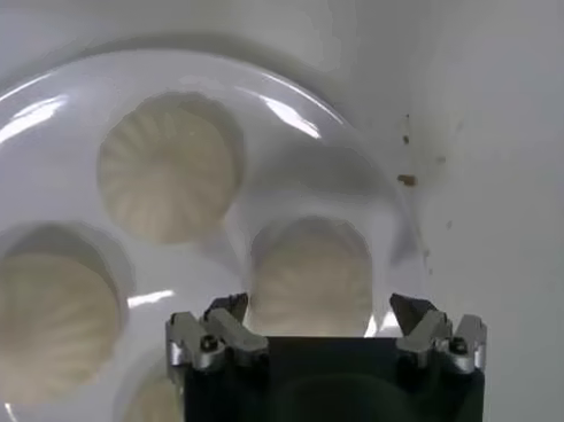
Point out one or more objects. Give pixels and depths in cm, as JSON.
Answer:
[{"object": "white plate", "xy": [311, 109], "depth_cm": 24.5}]

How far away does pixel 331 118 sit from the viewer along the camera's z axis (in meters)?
0.247

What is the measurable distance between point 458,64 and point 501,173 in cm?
9.1

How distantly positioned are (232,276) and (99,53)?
6.50 inches

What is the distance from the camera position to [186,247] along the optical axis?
0.245 meters

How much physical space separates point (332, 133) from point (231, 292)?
4.92 inches

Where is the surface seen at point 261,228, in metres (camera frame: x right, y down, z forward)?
(-0.013, 0.012, 0.252)

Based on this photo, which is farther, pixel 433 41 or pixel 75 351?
pixel 433 41

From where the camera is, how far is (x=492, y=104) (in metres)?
0.284

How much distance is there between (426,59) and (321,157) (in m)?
0.117

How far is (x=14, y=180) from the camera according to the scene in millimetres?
220

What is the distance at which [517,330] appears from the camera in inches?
11.23

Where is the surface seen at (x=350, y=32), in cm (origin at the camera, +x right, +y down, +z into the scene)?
(5.0, -12.8, 26.8)

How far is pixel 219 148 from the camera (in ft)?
0.805

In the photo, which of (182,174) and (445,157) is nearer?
(182,174)

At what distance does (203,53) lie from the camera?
251 mm

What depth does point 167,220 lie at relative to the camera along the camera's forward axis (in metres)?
0.242
